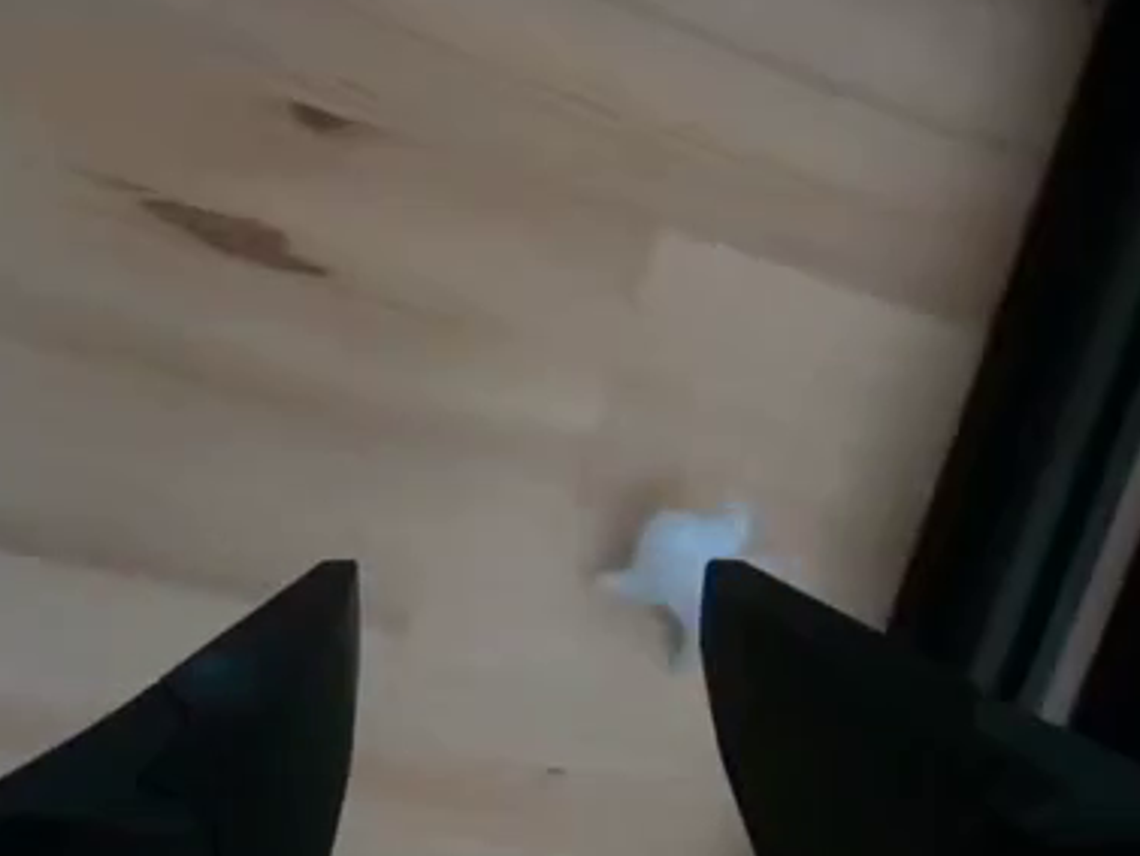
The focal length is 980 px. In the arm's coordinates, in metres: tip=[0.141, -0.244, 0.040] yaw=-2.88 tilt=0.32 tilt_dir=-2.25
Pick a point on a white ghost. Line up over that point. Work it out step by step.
White ghost: at (684, 548)
Going straight down, the gripper lands at: (420, 494)
Offset right in the image ≈ 0.048 m
Offset up in the image ≈ -0.013 m
Image right, in the arm's axes = (cos(yaw), sin(yaw)) = (cos(-2.88), sin(-2.88)) = (-0.966, -0.259)
Image up, in the arm's axes = (-sin(yaw), cos(yaw)) = (0.259, -0.966)
Move = offset right * image right + offset up * image up = 0.048 * (-0.966, -0.259) + (-0.013) * (0.259, -0.966) = (-0.050, 0.000) m
New position = tip + move = (0.141, -0.244) + (-0.050, 0.000) = (0.091, -0.244) m
Distance to move = sqrt((-0.050)^2 + 0.000^2) = 0.050 m
Lined up already (within 0.02 m)? 0.050 >= 0.02, so no
